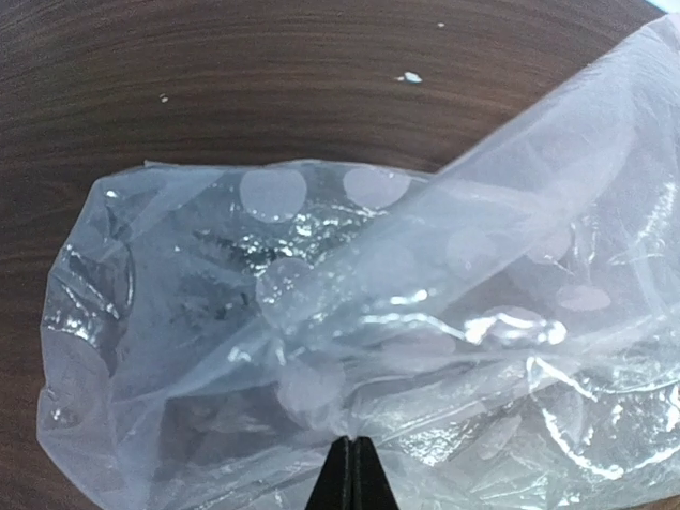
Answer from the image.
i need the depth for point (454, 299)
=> Point (454, 299) sits about 15.1cm away.
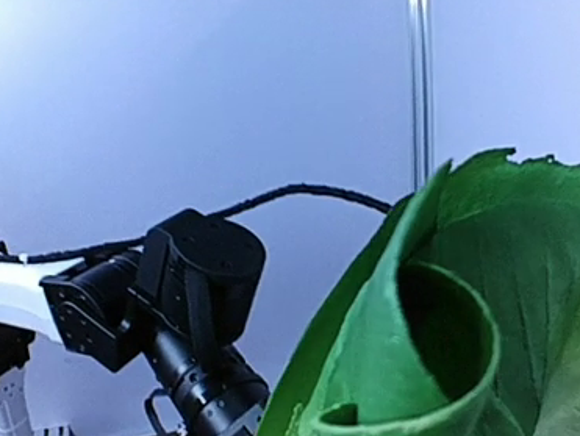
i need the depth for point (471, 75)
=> Point (471, 75) sits about 78.0cm away.
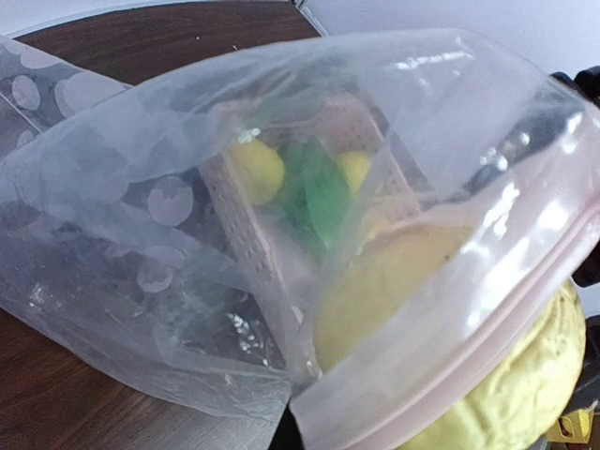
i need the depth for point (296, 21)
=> Point (296, 21) sits about 51.6cm away.
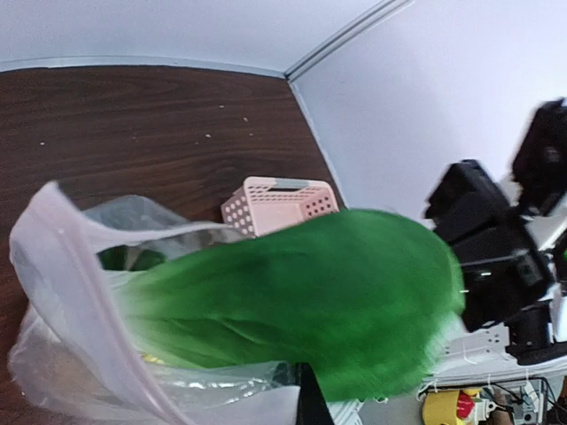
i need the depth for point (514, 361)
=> Point (514, 361) sits about 59.2cm away.
